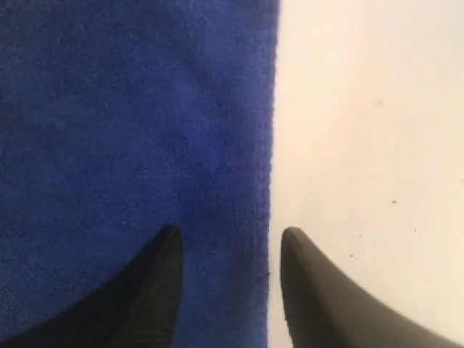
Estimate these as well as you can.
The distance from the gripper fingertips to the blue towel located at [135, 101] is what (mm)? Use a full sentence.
Measured at the fingertips, my distance to the blue towel is 59 mm.
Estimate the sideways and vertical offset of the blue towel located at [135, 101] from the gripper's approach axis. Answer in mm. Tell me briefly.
You'd move 30 mm left and 48 mm up.
